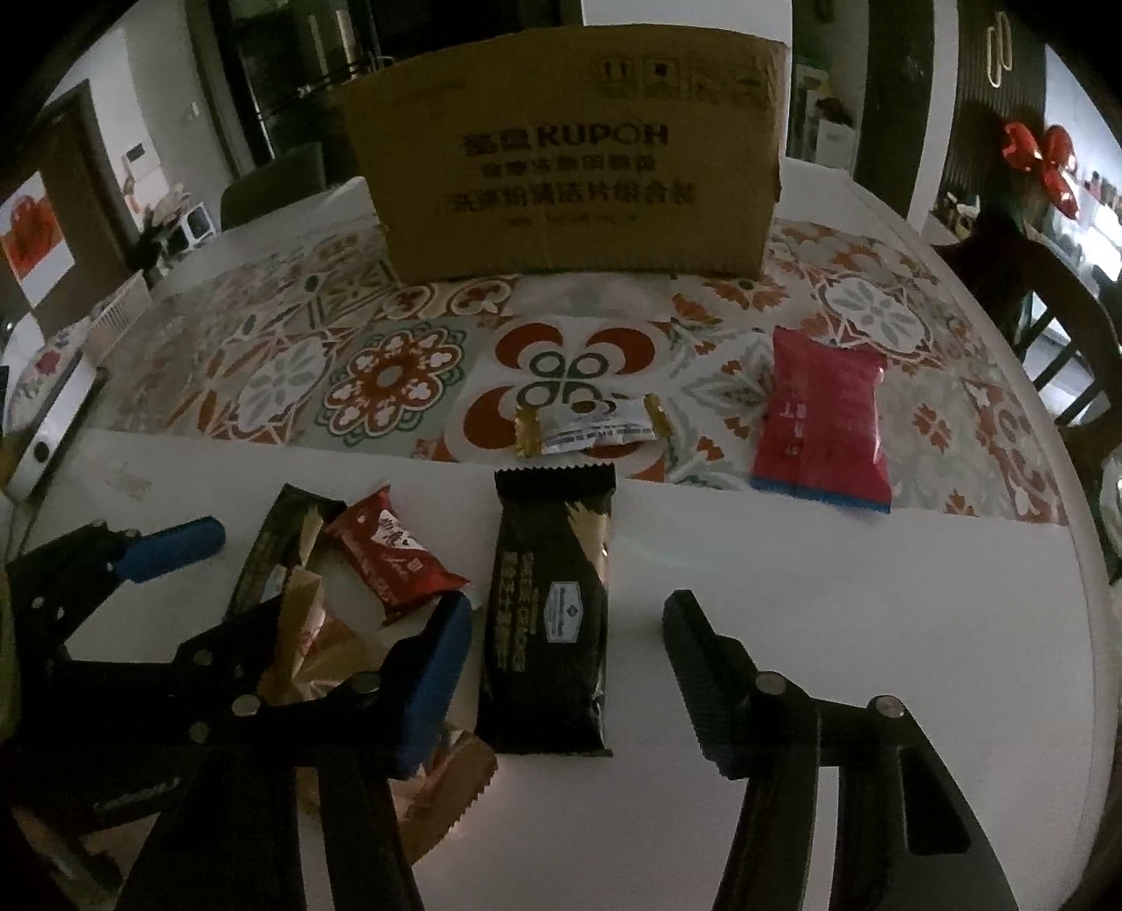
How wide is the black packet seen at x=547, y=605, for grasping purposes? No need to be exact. approx. 3 cm
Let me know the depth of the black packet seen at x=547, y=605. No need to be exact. approx. 12 cm
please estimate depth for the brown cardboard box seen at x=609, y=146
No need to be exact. approx. 16 cm
